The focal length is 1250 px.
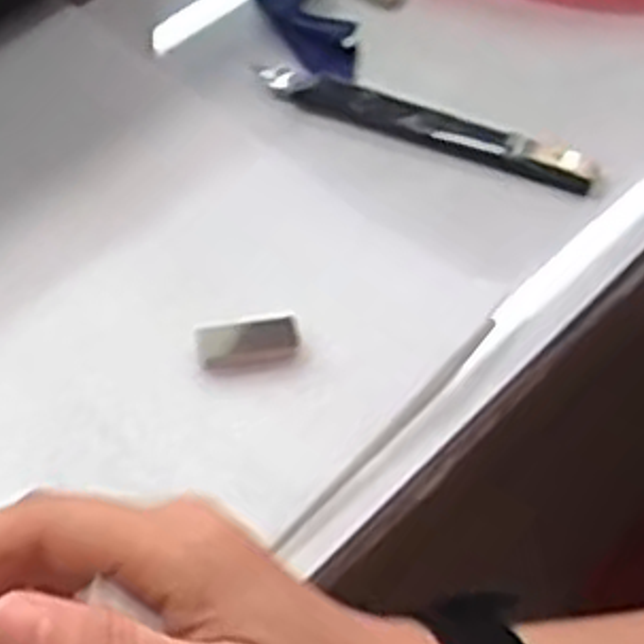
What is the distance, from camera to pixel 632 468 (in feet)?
2.62

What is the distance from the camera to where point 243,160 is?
1.581 ft

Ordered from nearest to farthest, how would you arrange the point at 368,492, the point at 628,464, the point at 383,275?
the point at 368,492, the point at 383,275, the point at 628,464

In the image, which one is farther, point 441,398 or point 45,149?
point 45,149

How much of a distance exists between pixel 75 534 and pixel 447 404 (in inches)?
6.71

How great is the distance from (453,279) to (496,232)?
29 mm

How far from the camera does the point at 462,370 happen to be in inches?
17.35

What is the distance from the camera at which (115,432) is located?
1.343 ft

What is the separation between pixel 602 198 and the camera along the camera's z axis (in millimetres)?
488

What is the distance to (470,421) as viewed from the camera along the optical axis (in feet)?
1.44

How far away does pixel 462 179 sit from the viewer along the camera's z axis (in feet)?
1.63

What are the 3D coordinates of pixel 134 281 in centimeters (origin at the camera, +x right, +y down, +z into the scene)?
(-6.8, -1.5, 45.0)

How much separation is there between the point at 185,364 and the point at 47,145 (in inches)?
4.80

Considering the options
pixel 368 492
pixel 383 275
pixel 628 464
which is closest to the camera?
pixel 368 492

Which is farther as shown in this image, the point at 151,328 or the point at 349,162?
the point at 349,162

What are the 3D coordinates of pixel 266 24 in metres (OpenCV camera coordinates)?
(-0.024, -0.127, 0.529)

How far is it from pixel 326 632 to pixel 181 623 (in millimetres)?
37

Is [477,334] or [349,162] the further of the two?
[349,162]

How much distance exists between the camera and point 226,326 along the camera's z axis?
43.3 cm

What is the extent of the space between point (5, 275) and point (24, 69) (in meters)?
0.10

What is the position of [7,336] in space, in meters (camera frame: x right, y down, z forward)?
(-0.110, 0.005, 0.432)

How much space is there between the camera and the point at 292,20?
52.8 centimetres

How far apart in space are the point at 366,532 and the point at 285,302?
0.275ft
